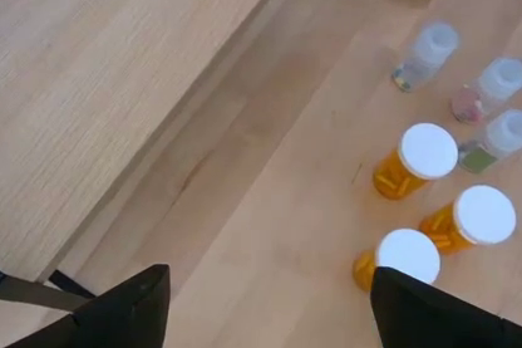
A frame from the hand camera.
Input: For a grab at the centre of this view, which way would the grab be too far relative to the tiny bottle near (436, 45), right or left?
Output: left
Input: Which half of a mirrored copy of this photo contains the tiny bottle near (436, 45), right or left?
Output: left
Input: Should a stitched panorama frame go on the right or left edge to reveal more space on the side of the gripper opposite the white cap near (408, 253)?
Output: left
